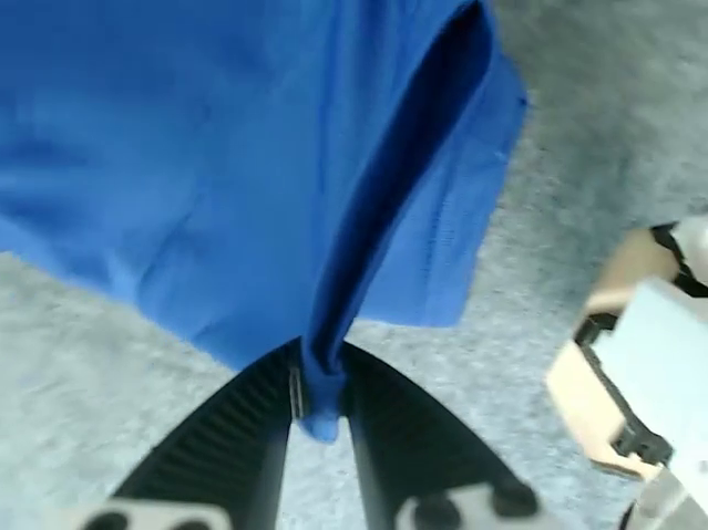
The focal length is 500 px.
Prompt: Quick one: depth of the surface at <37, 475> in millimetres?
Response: 221

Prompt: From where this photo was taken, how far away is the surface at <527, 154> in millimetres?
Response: 181

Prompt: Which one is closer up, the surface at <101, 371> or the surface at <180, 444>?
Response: surface at <180, 444>

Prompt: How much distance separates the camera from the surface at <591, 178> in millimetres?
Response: 186

